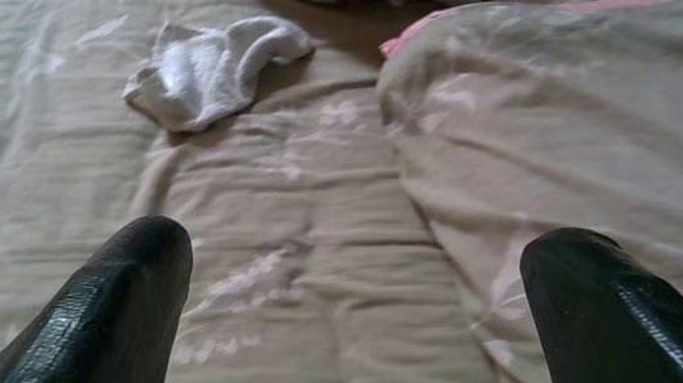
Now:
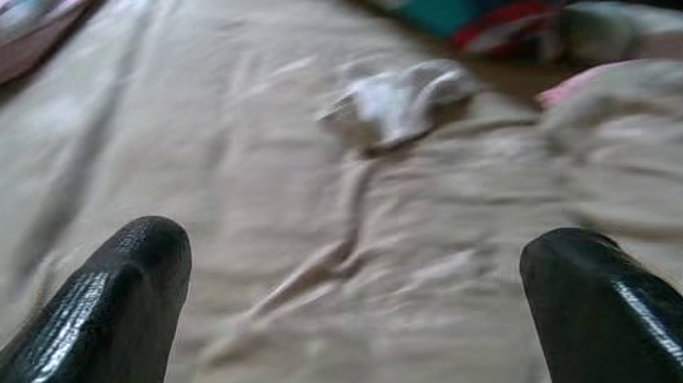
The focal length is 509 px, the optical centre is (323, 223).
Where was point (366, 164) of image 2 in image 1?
[173, 152]
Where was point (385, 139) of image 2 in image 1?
[193, 119]
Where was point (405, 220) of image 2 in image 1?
[211, 218]
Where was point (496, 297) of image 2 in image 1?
[303, 308]
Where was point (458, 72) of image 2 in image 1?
[287, 28]
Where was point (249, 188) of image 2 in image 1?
[25, 196]
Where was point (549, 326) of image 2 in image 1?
on the gripper
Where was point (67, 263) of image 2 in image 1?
out of view
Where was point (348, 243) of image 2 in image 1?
hidden
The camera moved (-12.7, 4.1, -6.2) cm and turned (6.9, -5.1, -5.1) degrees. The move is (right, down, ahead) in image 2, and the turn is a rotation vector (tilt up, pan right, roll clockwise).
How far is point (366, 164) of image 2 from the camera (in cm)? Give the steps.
In image 1: (173, 152)
Lens distortion: small
Corrected for the turn = (173, 152) rotated by (-6.9, 5.1, 5.1) degrees = (226, 204)
Shift in x = 226 − 366 = -140 px
Pixels from centre = 226 − 323 = -97 px
Depth = (focal length × move right − pixels from centre × move ahead) ÷ shift = (509 × (-12.7) − (-97) × (-6.2)) ÷ (-140) = (-6464.3 − 601.4) ÷ (-140) = -7065.7 ÷ (-140) = 50.5 cm
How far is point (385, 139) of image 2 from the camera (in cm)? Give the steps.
In image 1: (193, 119)
Lens distortion: small
Corrected for the turn = (193, 119) rotated by (-6.9, 5.1, 5.1) degrees = (249, 174)
Shift in x = 249 − 385 = -136 px
Pixels from centre = 249 − 323 = -74 px
Depth = (focal length × move right − pixels from centre × move ahead) ÷ shift = (509 × (-12.7) − (-74) × (-6.2)) ÷ (-136) = (-6464.3 − 458.8) ÷ (-136) = -6923.1 ÷ (-136) = 50.9 cm
